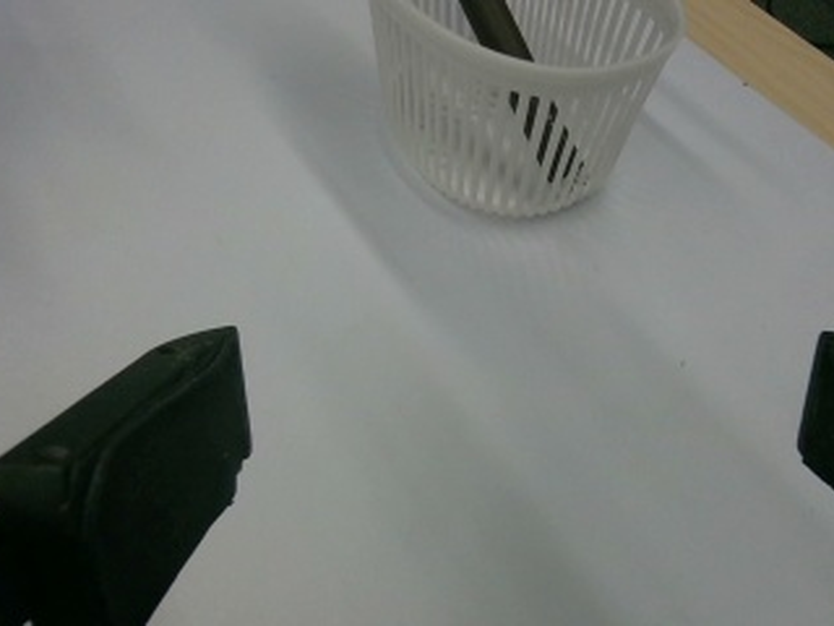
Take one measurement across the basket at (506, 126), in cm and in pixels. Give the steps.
Physical span ≈ 11.7 cm
Opposite edges: (384, 108), (639, 108)
Span in pixels = 639 - 384 = 255 px
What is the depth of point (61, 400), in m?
0.224
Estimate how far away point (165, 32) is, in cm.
32.9
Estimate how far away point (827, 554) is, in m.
0.211
